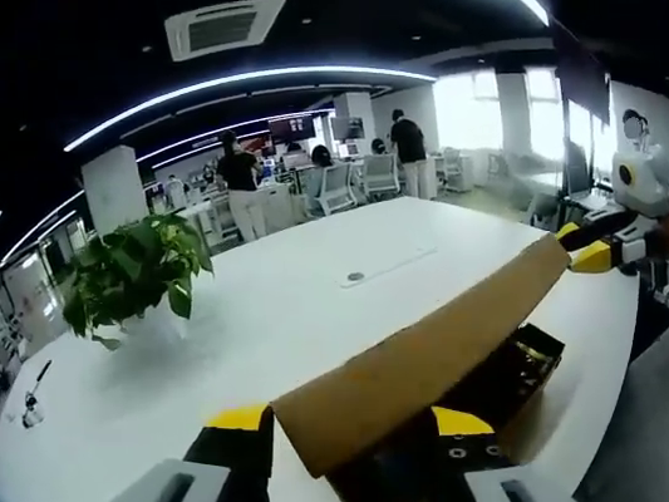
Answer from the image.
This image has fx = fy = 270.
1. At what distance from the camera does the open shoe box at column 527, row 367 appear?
Around 8.4 inches.
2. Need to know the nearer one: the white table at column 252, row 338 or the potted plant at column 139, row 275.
The potted plant.
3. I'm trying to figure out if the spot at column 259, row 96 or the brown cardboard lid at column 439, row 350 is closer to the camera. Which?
The brown cardboard lid at column 439, row 350.
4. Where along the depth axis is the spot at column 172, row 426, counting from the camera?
Around 11.6 inches.
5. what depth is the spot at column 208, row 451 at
Around 2.4 inches.
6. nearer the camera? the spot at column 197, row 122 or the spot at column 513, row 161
The spot at column 513, row 161.
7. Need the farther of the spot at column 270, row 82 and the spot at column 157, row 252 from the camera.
The spot at column 270, row 82.
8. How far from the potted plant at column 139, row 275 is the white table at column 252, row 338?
Around 10.0 inches.
